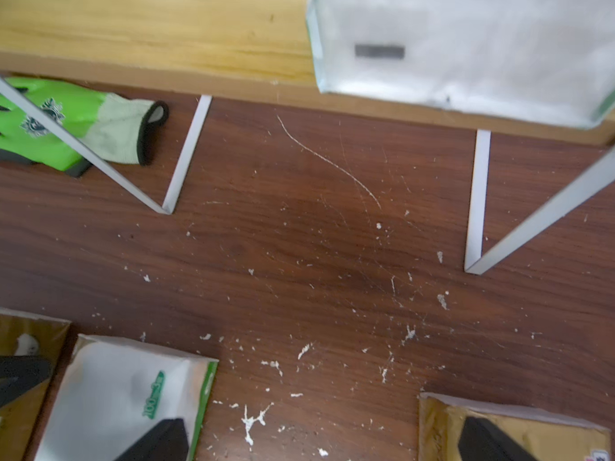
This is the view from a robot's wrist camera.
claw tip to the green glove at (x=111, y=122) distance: 0.360 m
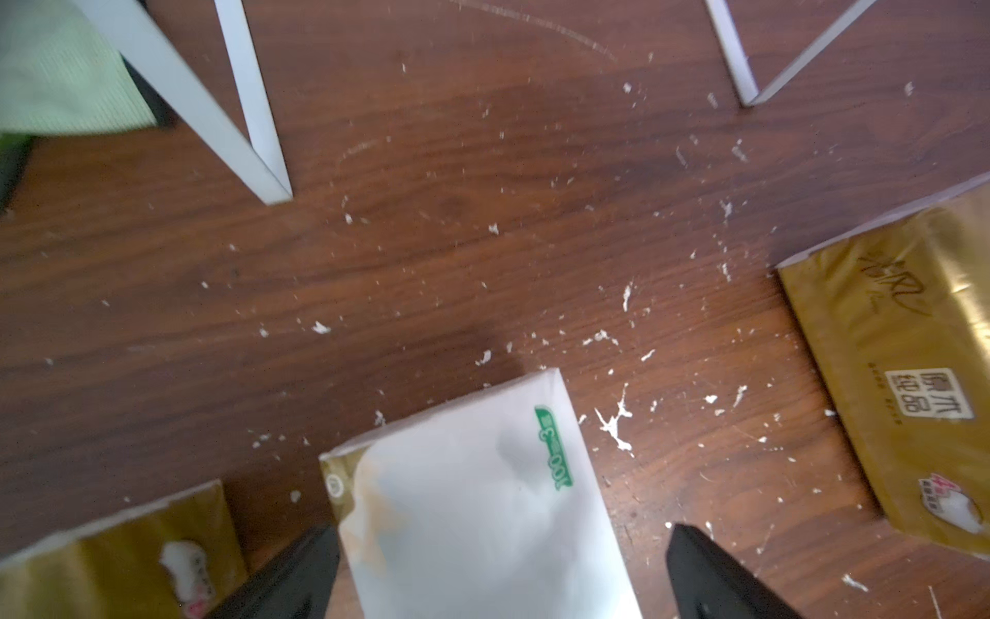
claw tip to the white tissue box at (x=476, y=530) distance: 0.011 m
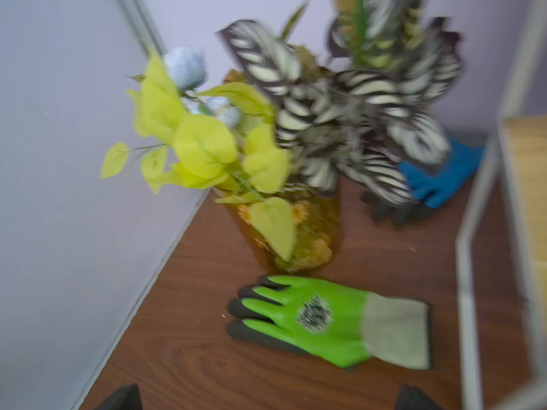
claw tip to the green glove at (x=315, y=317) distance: 0.239 m
